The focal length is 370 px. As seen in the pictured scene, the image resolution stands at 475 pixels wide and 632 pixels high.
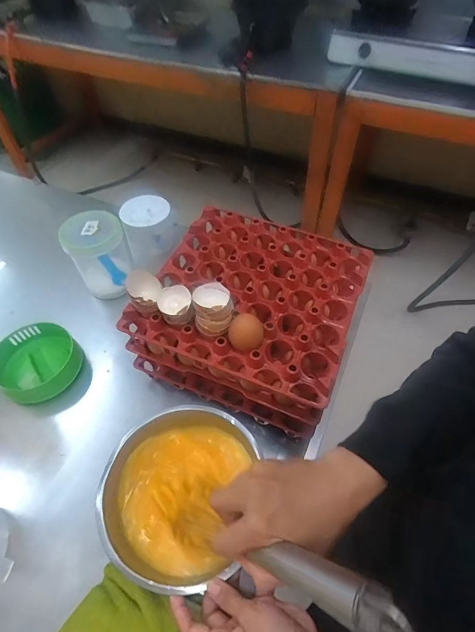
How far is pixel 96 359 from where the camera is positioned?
2.058 feet

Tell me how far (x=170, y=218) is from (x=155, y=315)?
247mm

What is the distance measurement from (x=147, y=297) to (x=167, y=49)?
1.48 metres

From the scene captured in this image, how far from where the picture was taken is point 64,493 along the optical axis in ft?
1.65

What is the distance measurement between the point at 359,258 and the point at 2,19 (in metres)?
1.83

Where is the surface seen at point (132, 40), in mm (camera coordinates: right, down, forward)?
(-428, -1122, 1489)

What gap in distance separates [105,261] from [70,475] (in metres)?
0.37

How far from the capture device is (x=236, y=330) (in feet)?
1.53

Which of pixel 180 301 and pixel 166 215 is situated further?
pixel 166 215

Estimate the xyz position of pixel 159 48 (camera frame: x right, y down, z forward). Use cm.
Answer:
(-32.0, -109.8, 150.3)

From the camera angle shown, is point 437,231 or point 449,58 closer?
point 449,58

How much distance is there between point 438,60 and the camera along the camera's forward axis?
1328mm

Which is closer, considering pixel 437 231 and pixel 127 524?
pixel 127 524

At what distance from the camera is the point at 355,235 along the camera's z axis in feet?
6.79

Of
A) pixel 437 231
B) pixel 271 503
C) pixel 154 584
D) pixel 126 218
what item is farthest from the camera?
pixel 437 231

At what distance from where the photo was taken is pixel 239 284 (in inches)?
22.13

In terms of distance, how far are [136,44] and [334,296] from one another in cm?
159.5

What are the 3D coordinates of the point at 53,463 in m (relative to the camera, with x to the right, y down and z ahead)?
(-0.265, 0.212, 0.526)

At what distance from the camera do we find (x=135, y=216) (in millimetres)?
644

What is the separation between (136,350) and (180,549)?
0.26 meters

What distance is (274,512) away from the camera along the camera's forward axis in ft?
0.93

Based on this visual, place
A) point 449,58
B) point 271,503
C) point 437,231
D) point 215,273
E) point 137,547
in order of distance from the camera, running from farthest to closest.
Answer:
1. point 437,231
2. point 449,58
3. point 215,273
4. point 137,547
5. point 271,503

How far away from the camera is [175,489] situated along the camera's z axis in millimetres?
478
